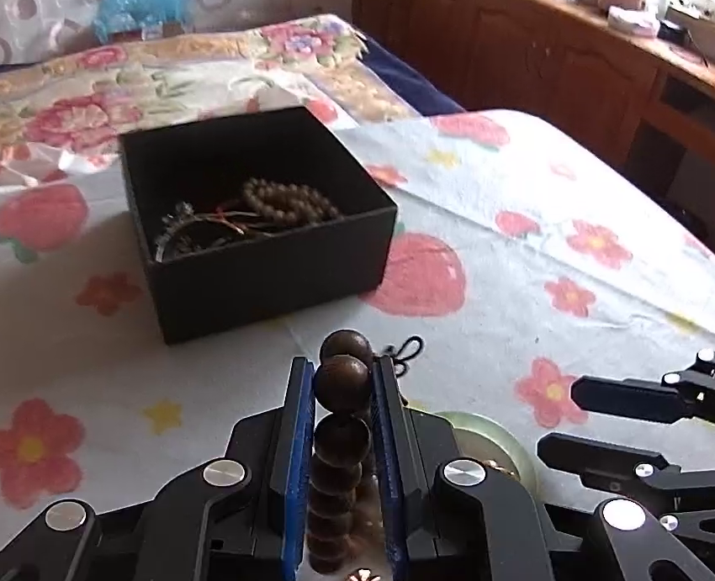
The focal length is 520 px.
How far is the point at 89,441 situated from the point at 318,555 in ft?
0.441

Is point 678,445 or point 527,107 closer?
point 678,445

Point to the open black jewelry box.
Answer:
[261, 227]

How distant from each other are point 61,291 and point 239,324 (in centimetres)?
11.0

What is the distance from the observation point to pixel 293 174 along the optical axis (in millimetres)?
352

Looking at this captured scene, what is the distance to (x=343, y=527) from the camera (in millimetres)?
128

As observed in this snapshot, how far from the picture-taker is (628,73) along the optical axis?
1178 mm

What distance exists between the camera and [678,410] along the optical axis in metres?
0.200

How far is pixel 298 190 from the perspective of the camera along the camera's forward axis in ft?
1.052

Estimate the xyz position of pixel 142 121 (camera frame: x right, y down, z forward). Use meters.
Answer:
(-0.447, -0.345, 0.967)

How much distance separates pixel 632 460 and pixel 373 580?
0.109 meters

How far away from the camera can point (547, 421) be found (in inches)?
9.68

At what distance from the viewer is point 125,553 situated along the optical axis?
0.216 feet

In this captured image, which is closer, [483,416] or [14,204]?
[483,416]

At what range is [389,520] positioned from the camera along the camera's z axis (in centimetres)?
7.8

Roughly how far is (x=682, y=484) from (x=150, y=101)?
116.7 cm

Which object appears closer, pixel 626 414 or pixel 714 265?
pixel 626 414

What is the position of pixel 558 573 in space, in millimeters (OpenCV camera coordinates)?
(32, 45, 69)
